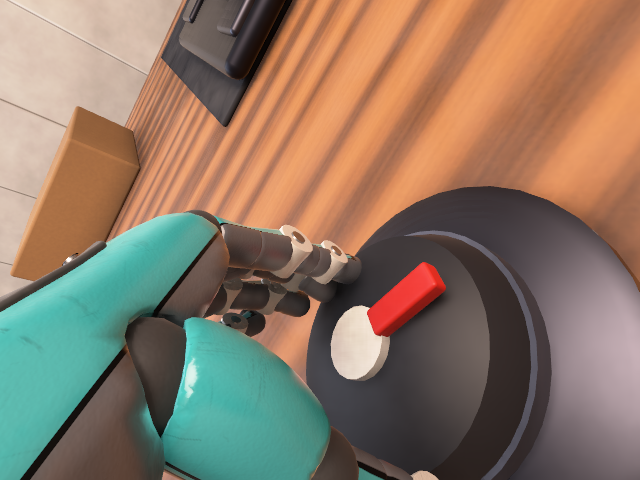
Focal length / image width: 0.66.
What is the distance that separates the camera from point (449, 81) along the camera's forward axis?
181 millimetres

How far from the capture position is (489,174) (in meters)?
0.150

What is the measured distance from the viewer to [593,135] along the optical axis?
0.126 metres

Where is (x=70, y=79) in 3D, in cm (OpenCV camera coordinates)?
(-86.2, -55.5, 148.3)

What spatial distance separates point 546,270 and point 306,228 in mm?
135

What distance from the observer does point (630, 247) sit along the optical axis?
10.9 centimetres

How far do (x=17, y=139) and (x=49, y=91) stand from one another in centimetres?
20.6

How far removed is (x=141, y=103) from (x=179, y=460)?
0.910 meters

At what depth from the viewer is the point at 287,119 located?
29.4cm

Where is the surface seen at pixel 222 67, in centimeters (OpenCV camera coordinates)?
(-8.4, -14.9, 37.0)

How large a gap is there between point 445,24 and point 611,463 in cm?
17.9

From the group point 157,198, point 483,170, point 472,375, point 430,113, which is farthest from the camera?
point 157,198

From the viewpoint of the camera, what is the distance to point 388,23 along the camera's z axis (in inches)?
9.17

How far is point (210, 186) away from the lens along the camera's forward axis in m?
0.372

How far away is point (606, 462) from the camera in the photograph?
0.300ft

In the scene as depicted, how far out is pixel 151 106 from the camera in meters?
0.743

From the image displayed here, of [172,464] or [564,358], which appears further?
[564,358]

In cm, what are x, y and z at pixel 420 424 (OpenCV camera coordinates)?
(2.4, 4.3, 10.1)

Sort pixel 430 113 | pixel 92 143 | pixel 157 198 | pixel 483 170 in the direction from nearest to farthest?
1. pixel 483 170
2. pixel 430 113
3. pixel 157 198
4. pixel 92 143

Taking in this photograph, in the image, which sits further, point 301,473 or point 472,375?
point 472,375

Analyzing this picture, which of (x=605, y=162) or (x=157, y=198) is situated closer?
(x=605, y=162)

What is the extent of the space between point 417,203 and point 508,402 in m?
0.083

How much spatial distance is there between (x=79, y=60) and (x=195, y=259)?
172.4 centimetres
